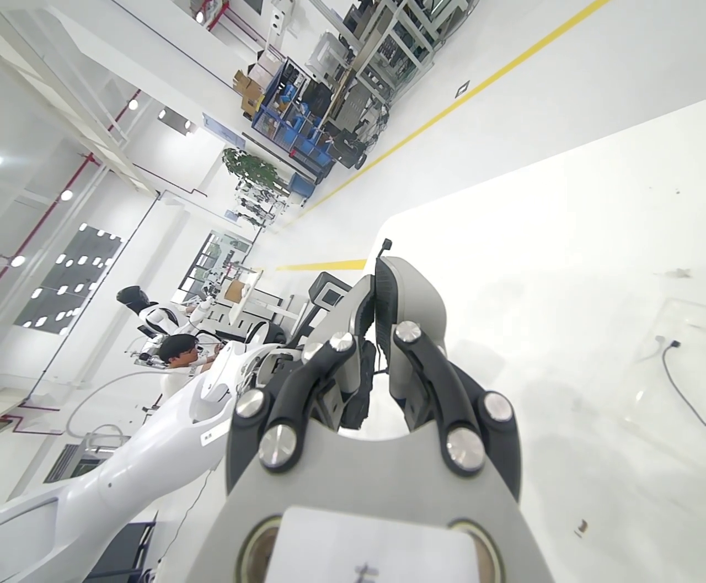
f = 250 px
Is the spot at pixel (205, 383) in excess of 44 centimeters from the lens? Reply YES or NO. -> NO
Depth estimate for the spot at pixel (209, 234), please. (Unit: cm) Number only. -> 556.2
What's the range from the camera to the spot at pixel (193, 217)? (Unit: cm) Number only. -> 558.5
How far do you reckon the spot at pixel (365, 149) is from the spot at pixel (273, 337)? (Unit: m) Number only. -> 2.948
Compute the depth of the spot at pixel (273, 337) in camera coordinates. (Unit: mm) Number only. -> 2693
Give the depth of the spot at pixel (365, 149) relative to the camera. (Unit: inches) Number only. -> 146.9
